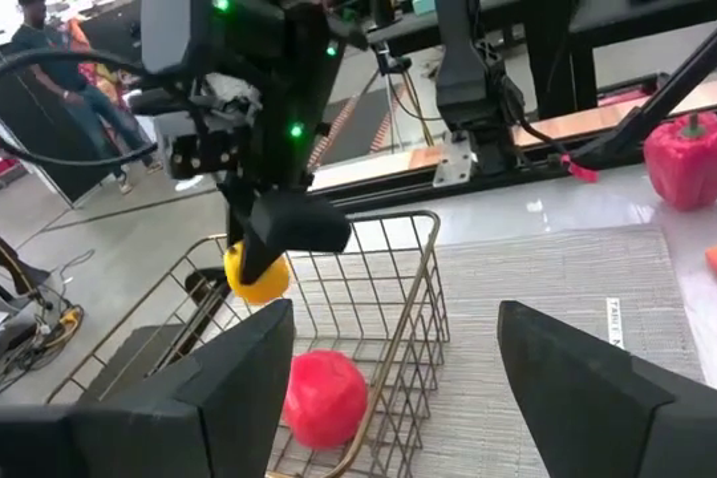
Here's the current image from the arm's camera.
Gripper needs to go left or right to reach the lemon near (270, 283)?
[a] left
[b] right
a

Is the basket near (385, 316) less than 10cm away from the gripper tips or not?
[a] No
[b] Yes
a

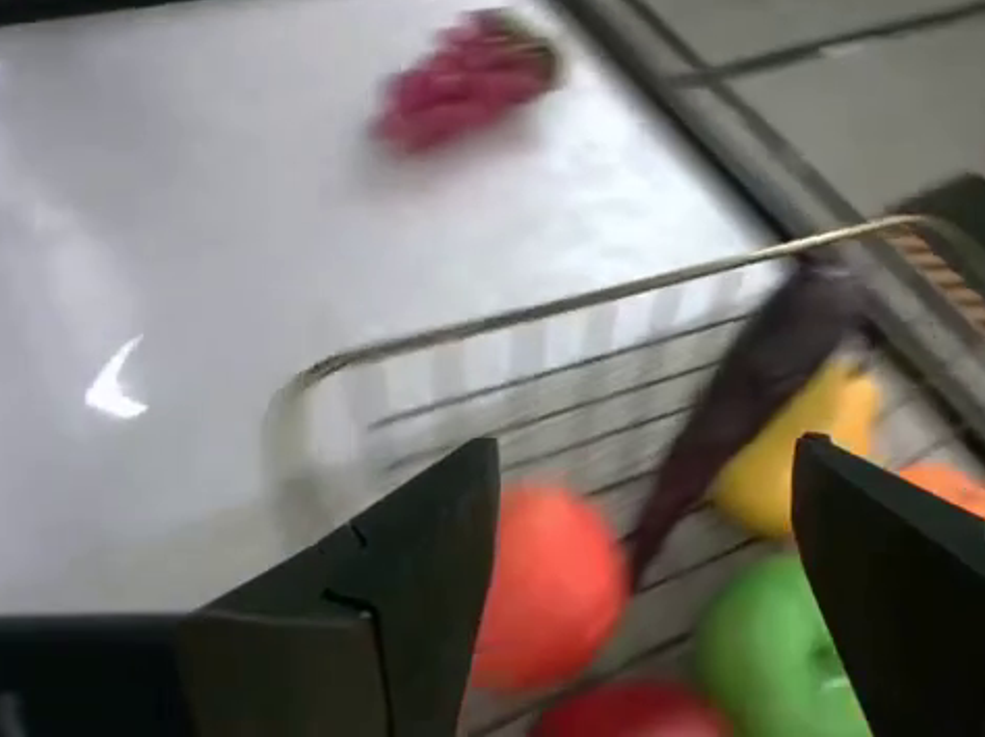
Gripper needs to go left or right to reach the green apple near (774, 677)?
[a] left
[b] right
b

Is the dark purple eggplant near (796, 331) less than 28cm away from the gripper tips or not?
[a] Yes
[b] No
a

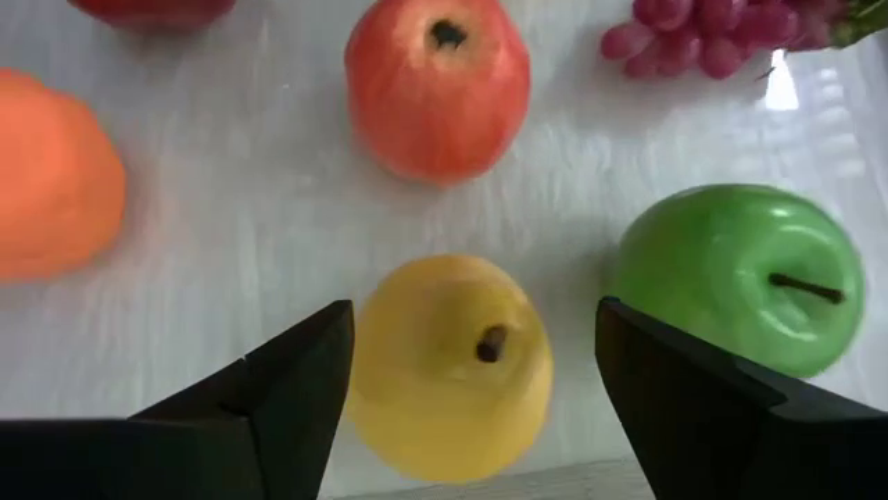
Gripper needs to go left or right to reach the red apple near (436, 50)?
[a] left
[b] right
a

